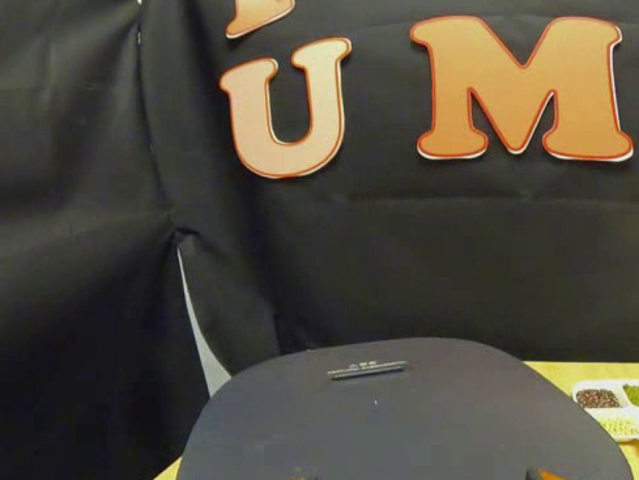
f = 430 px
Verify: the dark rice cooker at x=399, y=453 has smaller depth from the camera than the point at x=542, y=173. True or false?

True

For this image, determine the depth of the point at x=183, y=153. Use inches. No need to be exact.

I'd estimate 40 in.

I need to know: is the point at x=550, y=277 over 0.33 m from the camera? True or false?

True

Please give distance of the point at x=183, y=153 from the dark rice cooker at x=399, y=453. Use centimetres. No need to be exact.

100 cm or so.

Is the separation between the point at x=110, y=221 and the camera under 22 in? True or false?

False

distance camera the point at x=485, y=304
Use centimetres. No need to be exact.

I'd estimate 69 cm.

